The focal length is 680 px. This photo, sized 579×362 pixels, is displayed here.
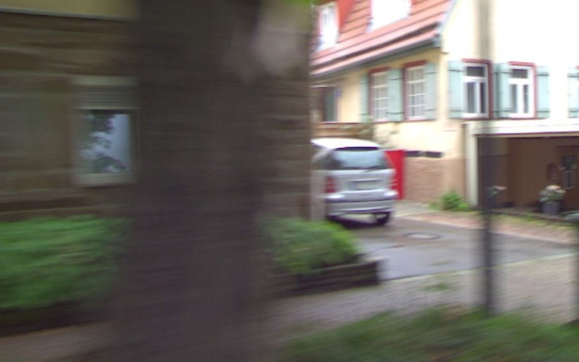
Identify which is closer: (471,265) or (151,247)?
(151,247)

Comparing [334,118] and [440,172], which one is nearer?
[440,172]

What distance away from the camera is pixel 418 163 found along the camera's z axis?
16.3 meters

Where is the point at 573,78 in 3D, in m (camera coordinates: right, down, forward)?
(7.68, -2.64, 17.63)

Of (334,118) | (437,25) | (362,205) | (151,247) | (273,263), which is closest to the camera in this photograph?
(151,247)

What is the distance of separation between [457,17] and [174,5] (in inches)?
558

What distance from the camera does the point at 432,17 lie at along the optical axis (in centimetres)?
1590

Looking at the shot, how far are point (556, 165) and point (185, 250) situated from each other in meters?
12.7

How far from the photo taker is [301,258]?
23.6 ft

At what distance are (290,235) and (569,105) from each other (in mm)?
12925

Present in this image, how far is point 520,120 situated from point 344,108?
633 cm

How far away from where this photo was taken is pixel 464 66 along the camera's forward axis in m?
15.9

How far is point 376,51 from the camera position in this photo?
17.5 metres

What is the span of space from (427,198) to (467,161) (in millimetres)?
1292

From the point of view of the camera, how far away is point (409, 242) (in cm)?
1056

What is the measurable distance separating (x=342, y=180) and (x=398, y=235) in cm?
153

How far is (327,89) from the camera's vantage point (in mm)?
20142

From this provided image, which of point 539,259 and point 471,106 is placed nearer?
point 539,259

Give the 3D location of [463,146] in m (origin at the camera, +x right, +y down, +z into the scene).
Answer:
(4.19, -0.79, 15.95)

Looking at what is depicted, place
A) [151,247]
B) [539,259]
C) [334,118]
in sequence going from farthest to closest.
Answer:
[334,118] → [539,259] → [151,247]

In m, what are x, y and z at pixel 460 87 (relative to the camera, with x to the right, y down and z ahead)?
(4.07, -2.14, 15.79)

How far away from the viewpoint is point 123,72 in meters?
8.01

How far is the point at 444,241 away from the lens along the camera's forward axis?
420 inches
